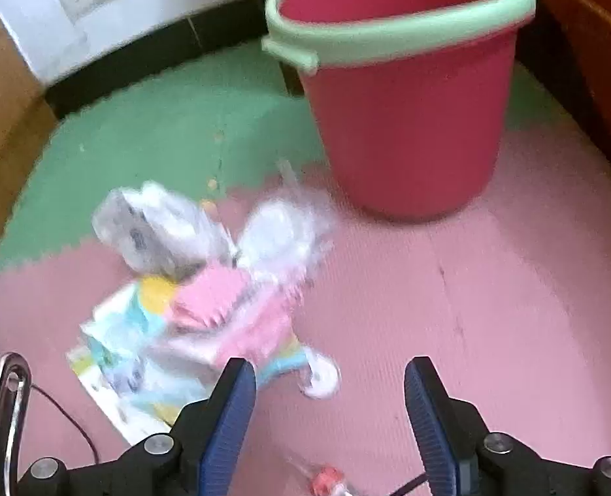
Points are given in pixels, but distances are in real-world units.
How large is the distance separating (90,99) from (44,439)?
90.6 cm

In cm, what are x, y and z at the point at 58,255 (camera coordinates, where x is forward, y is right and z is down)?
(60.8, -43.1, 0.9)

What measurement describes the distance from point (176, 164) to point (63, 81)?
0.614 metres

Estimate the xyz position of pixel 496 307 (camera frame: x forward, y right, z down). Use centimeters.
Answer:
(37.0, 19.2, 5.9)

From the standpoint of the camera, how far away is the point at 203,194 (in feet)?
1.910

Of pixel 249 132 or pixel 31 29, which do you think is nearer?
pixel 249 132

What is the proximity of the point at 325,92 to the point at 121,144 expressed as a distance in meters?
0.605

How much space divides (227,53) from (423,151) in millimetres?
736

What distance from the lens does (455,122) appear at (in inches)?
12.20

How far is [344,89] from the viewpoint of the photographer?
0.974ft

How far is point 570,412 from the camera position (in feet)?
0.950

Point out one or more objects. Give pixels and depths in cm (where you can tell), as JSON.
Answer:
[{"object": "red bucket", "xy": [410, 107], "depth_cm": 29.3}, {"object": "small red-and-clear candy wrapper", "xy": [328, 482]}]

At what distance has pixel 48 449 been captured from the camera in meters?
0.398

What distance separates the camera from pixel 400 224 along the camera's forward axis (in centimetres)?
45.7

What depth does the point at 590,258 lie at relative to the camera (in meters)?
0.368

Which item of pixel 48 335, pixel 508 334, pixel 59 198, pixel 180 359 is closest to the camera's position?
pixel 180 359

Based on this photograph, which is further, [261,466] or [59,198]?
[59,198]

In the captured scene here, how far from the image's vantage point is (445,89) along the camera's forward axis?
0.905 ft
